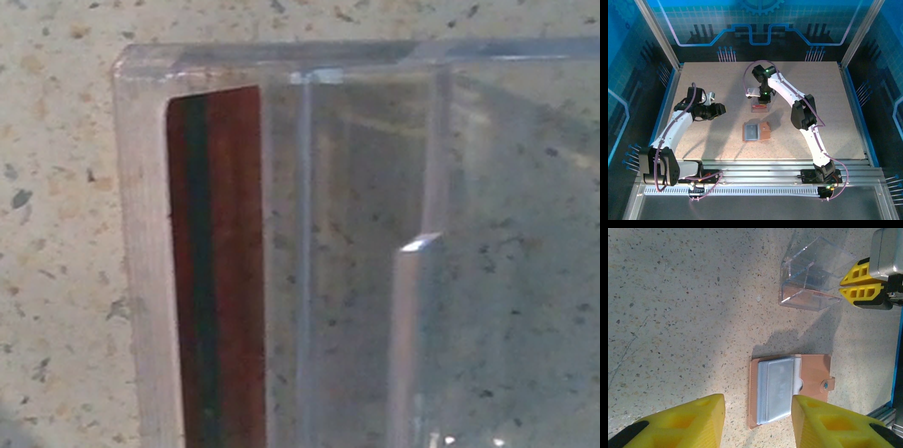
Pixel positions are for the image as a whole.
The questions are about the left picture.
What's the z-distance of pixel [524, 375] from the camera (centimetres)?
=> 15.6 cm
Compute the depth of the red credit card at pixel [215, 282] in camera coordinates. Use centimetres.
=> 14.0 cm
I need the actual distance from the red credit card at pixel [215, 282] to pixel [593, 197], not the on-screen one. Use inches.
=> 3.3 in
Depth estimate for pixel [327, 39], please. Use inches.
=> 5.4 in
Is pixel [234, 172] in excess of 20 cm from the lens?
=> no
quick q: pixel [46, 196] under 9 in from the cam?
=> yes
